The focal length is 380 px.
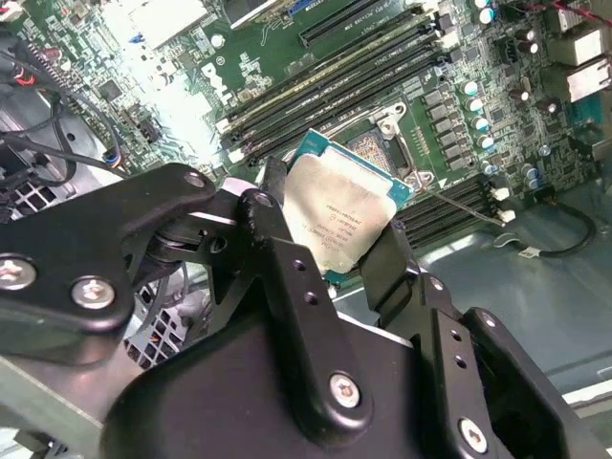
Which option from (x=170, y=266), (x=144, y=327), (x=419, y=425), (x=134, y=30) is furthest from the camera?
(x=144, y=327)

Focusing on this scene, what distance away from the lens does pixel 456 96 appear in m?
0.25

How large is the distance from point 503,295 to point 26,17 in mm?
345

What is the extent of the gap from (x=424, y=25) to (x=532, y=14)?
6.7 centimetres

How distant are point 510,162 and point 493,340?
213 millimetres

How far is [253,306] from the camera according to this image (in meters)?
0.09

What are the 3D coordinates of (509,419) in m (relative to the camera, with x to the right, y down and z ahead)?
(0.051, 0.048, 0.094)

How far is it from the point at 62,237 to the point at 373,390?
0.07m

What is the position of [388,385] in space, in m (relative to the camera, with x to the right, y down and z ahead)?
(0.017, 0.033, 0.077)

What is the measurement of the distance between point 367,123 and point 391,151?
0.088 feet

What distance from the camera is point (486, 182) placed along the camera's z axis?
27.1 centimetres

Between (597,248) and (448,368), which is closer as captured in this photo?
(448,368)

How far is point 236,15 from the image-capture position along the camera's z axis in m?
0.17

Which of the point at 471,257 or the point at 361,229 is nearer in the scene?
the point at 361,229

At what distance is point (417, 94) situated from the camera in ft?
0.82

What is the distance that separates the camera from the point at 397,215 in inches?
11.47

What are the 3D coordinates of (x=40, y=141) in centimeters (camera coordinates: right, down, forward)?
(-18.6, -6.1, 26.4)

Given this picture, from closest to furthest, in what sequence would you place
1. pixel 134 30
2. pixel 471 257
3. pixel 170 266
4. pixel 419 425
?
pixel 419 425 < pixel 170 266 < pixel 134 30 < pixel 471 257

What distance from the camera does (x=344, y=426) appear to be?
57mm

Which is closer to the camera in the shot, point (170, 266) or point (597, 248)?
point (170, 266)

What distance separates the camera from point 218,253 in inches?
4.18

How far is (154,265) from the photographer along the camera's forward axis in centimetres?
9.7

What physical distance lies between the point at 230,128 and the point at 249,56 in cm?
4.6
